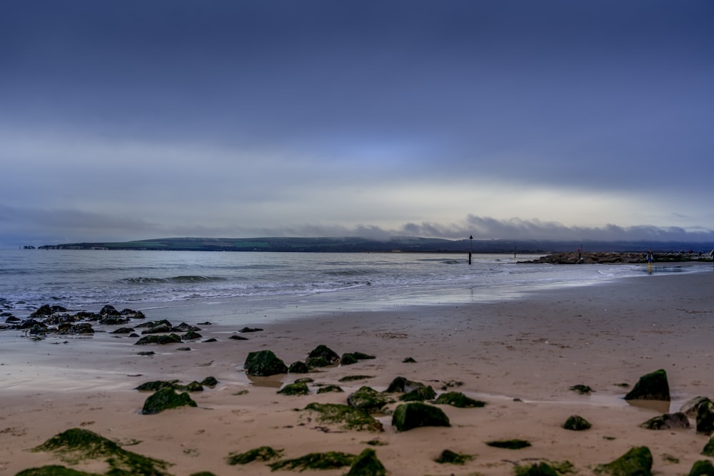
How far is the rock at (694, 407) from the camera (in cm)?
504.7
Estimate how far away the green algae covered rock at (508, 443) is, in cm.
422.7
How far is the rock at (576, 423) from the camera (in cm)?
469.5
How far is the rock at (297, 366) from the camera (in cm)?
809.4
